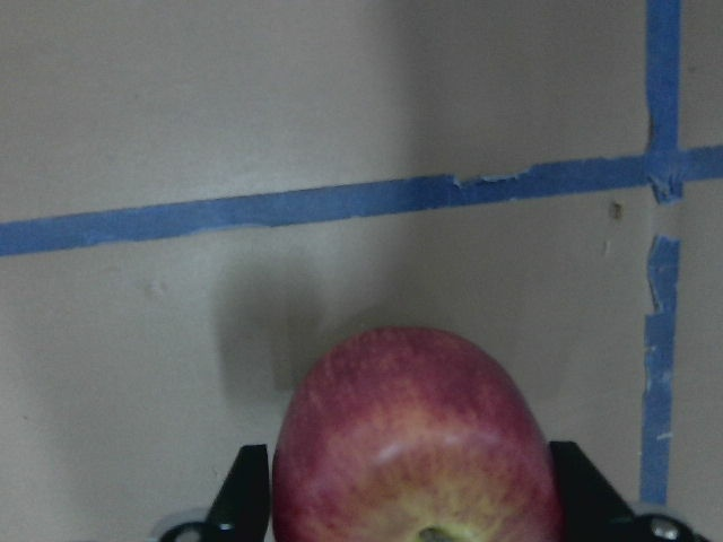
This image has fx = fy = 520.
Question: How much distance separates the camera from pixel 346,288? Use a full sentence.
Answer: Pixel 346,288 has a depth from the camera of 16.5 centimeters.

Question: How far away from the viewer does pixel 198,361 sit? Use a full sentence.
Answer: The camera is separated from pixel 198,361 by 17.0 centimeters.

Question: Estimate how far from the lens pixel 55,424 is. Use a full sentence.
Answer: The camera is separated from pixel 55,424 by 17.4 centimeters.

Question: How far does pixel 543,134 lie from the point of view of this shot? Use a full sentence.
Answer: As far as I can tell, pixel 543,134 is 15.6 centimeters from the camera.

